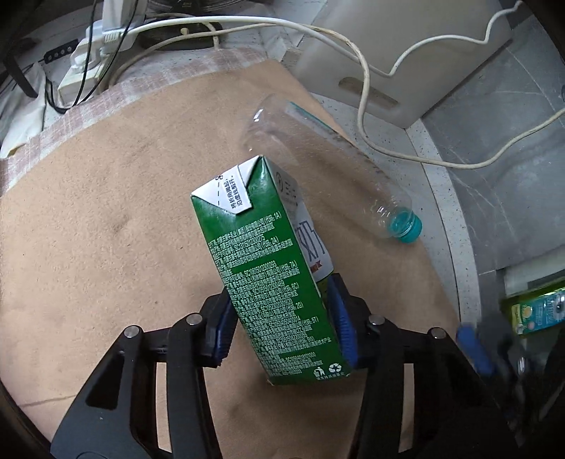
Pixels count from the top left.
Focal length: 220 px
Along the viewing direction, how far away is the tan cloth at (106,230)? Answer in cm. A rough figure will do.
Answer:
11 centimeters
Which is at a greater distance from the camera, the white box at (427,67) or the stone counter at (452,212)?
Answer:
the stone counter
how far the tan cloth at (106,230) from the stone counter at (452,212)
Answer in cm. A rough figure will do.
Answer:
46 centimeters
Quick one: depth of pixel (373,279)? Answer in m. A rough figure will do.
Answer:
0.19 meters
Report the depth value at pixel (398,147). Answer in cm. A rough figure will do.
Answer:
33 centimeters
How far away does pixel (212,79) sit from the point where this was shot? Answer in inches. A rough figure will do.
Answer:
7 inches
